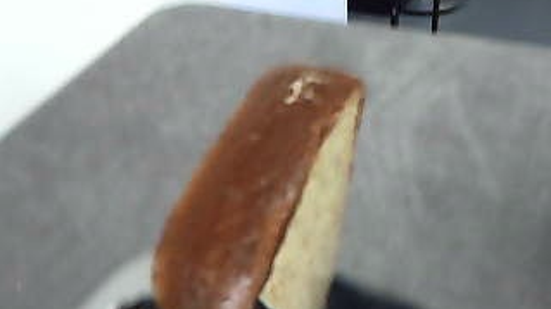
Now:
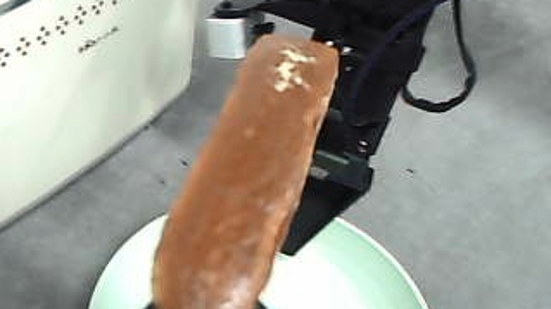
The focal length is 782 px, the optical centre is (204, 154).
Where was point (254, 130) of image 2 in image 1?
moved
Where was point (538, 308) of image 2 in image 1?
out of view
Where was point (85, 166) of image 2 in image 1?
out of view
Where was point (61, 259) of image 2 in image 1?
out of view
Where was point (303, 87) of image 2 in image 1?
moved
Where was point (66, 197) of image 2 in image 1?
out of view
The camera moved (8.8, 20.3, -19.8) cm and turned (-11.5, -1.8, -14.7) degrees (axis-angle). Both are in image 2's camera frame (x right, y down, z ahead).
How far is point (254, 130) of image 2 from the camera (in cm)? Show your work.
Match in image 1: it moved, so can't triangulate
Depth by eye ≈ 12.7 cm
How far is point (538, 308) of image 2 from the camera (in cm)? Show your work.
Match in image 1: out of view, so can't triangulate
Depth by eye ≈ 49.5 cm
